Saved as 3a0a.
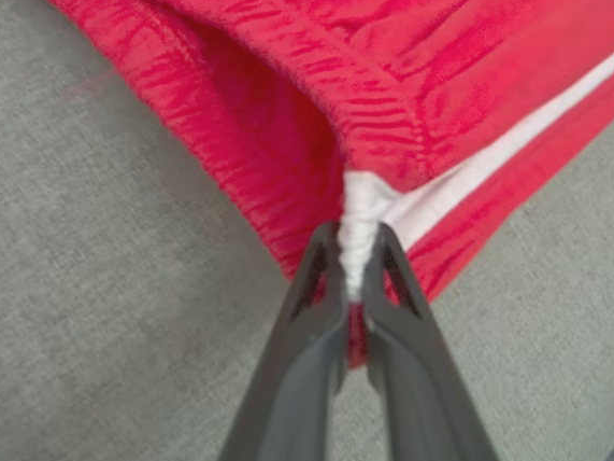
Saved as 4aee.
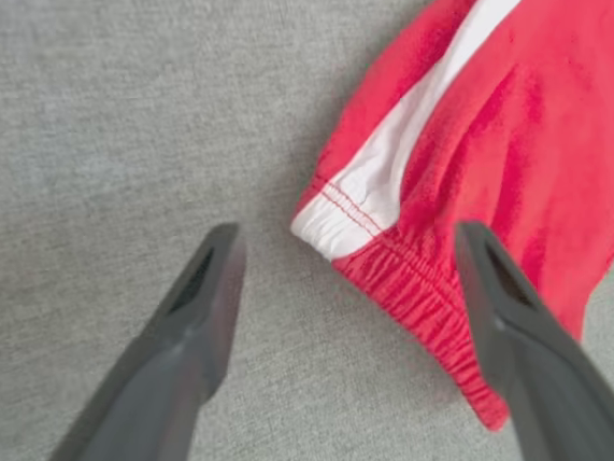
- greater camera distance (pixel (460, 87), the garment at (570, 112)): garment at (570, 112)
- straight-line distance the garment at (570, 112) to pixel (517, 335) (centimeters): 18
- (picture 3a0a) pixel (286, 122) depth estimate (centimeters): 15
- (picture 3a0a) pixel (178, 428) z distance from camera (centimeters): 15
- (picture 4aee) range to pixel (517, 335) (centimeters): 8
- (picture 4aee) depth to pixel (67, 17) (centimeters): 15
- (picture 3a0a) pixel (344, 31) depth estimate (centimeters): 16
